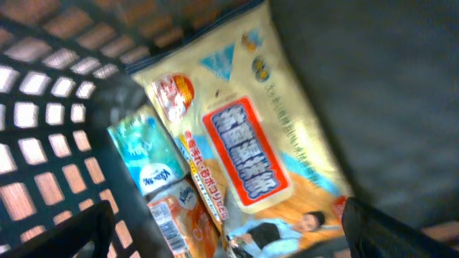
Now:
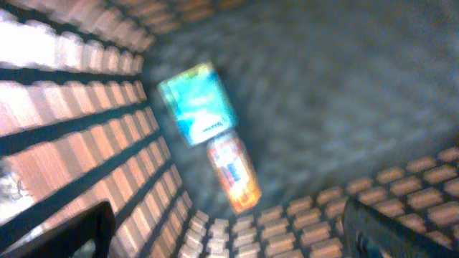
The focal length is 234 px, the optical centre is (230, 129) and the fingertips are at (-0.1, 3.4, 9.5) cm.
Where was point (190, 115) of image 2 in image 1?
[135, 163]
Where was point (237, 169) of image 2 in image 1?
[179, 229]
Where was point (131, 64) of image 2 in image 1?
[66, 113]
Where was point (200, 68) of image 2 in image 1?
[138, 114]
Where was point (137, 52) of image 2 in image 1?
[73, 101]
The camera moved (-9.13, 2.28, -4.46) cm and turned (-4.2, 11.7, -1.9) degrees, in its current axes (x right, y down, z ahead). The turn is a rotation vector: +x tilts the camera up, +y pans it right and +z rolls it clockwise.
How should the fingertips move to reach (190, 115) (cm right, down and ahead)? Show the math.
Match in image 1: (135, 163)
Lens distortion: small
Without the rotation = (135, 163) rotated by (4.2, -11.7, 1.9) degrees = (73, 144)
Parallax in x = 73 - 190 = -117 px
Pixels from centre = 73 - 230 = -157 px
Depth = (focal length × move right - pixels from centre × move ahead) / parallax = (234 × (-9.13) - (-157) × (-4.46)) / (-117) = (-2136.42 - 700.22) / (-117) = -2836.64 / (-117) = 24.2 cm
Right of the camera = (x - centre x) × depth / focal length = (190 - 230) × 24.2 / 234 = -4.1 cm
Down from the camera = (y - centre y) × depth / focal length = (115 - 129) × 24.2 / 234 = -1.4 cm
From the fingertips = (right, down, depth) - fingertips = (-4.1, -1.4, 24.2) - (-0.1, 3.4, 9.5) = (-4.0, -4.8, 14.7) cm
Would closing now pinch that exact spot? no
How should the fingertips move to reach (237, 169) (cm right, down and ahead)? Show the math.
Match in image 1: (179, 229)
Lens distortion: small
Without the rotation = (179, 229) rotated by (4.2, -11.7, 1.9) degrees = (125, 213)
Parallax in x = 125 - 237 = -112 px
Pixels from centre = 125 - 230 = -105 px
Depth = (focal length × move right - pixels from centre × move ahead) / parallax = (234 × (-9.13) - (-105) × (-4.46)) / (-112) = (-2136.42 - 468.3) / (-112) = -2604.72 / (-112) = 23.3 cm
Right of the camera = (x - centre x) × depth / focal length = (237 - 230) × 23.3 / 234 = 0.7 cm
Down from the camera = (y - centre y) × depth / focal length = (169 - 129) × 23.3 / 234 = 4.0 cm
From the fingertips = (right, down, depth) - fingertips = (0.7, 4.0, 23.3) - (-0.1, 3.4, 9.5) = (0.8, 0.6, 13.8) cm
Would closing now pinch that exact spot? no
